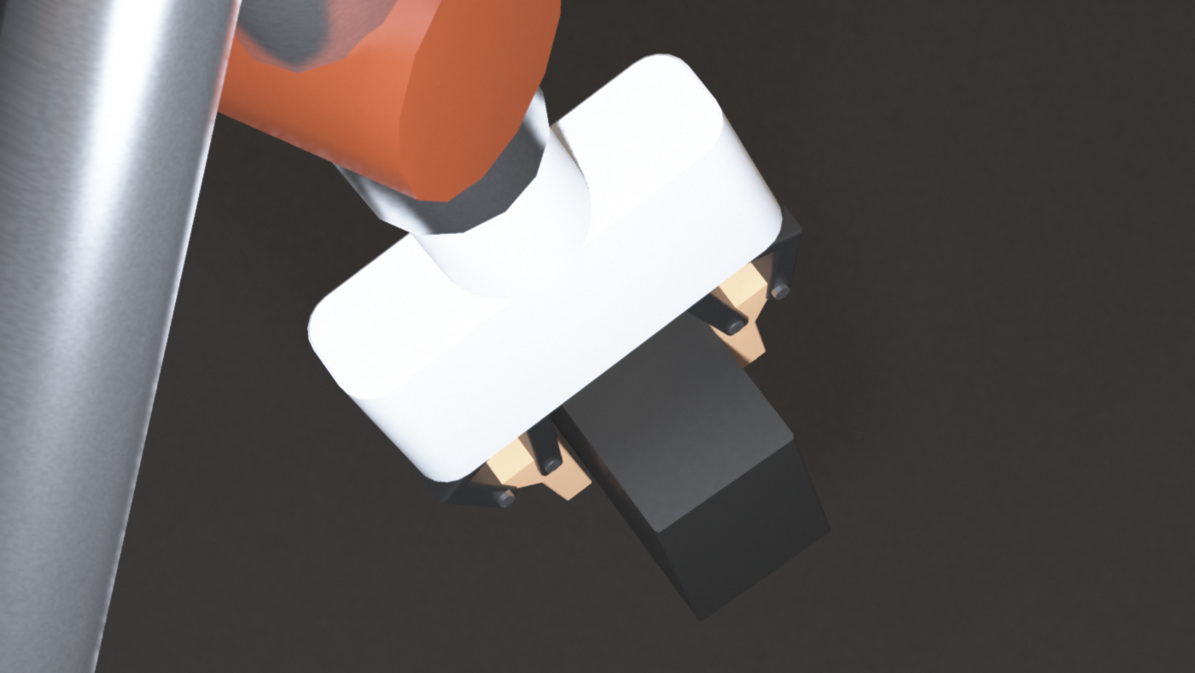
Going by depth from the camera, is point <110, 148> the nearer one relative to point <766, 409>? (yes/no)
yes
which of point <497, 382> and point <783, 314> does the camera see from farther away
point <783, 314>
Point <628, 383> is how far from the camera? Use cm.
approx. 108.5 centimeters
